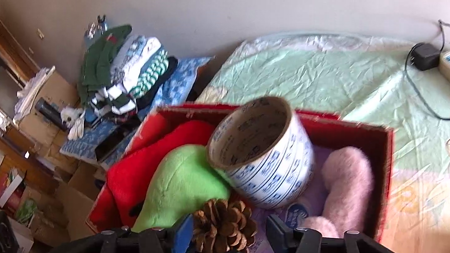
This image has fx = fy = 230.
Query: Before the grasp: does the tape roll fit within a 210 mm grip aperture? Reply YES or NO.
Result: YES.
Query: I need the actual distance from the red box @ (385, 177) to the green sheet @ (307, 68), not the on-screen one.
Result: 349 mm.
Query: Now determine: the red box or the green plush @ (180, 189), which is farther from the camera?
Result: The green plush.
